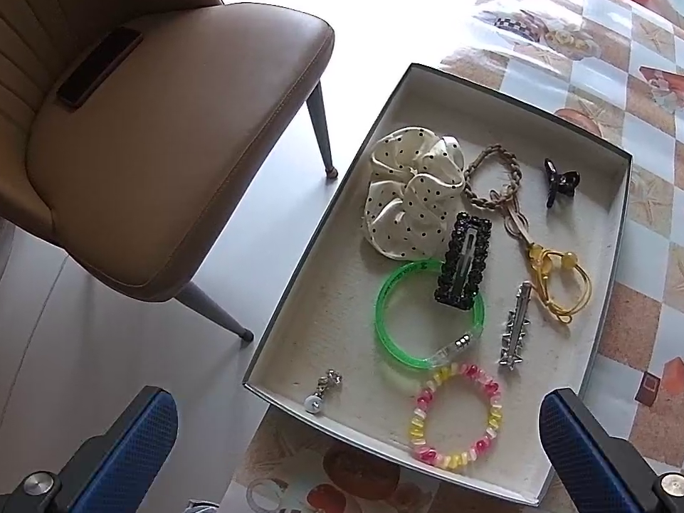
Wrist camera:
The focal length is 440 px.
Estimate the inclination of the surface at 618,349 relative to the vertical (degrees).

Approximately 90 degrees

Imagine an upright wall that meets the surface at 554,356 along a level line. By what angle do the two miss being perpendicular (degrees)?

Approximately 0 degrees

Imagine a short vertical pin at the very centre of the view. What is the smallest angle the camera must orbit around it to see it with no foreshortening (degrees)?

Approximately 70 degrees

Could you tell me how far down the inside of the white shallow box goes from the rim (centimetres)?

Approximately 2.4 cm

